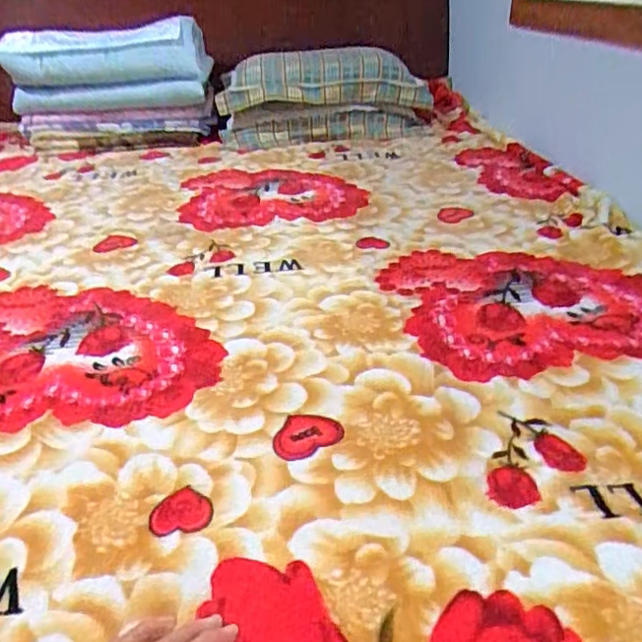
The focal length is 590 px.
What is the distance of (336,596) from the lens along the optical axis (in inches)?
17.19

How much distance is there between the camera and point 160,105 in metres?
1.371

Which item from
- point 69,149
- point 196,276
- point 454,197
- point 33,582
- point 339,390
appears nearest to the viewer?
point 33,582

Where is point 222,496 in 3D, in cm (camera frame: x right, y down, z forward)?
(-9.0, 16.0, 53.9)

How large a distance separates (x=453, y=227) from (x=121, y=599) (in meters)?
0.768

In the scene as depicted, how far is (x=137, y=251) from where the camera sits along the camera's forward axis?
1.018 metres

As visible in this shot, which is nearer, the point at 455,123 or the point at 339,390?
the point at 339,390

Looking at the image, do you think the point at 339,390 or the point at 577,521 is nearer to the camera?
the point at 577,521

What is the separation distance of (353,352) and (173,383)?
0.219m

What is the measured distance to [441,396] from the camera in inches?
25.53

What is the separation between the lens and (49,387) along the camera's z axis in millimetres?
690

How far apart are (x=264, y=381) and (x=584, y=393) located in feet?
1.161

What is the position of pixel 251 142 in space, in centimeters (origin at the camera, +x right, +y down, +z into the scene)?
(-17.7, -45.5, 150.4)

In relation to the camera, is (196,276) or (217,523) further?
(196,276)

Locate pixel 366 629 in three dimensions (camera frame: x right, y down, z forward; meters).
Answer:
(0.032, 0.215, 0.412)

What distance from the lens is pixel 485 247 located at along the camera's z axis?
37.66 inches

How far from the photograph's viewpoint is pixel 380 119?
55.24 inches

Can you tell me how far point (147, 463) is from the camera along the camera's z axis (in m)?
0.580

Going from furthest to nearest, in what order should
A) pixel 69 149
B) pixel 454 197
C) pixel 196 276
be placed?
pixel 69 149
pixel 454 197
pixel 196 276

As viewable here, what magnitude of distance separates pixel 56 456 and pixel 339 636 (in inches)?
13.38

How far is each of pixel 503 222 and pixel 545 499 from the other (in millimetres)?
624

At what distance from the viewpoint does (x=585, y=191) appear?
1087mm

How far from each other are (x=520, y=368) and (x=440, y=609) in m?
0.332
